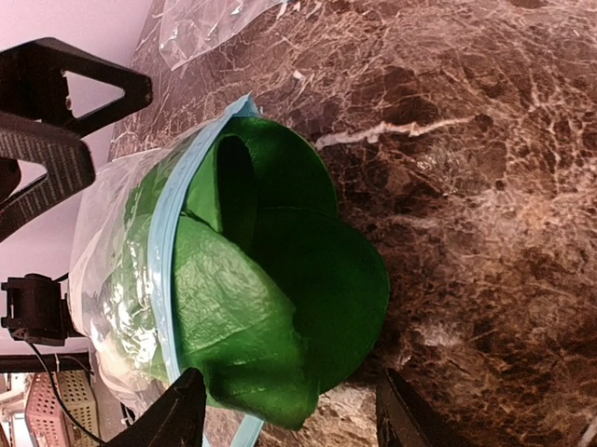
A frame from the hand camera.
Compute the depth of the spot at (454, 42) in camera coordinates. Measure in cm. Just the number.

9.0

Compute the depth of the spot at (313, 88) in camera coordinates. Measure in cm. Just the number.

13.8

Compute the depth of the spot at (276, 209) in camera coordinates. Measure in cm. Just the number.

11.2

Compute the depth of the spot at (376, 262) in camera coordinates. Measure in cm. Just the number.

10.0

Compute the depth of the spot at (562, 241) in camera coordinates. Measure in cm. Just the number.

6.5

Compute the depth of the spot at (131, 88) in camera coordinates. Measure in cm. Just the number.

13.7

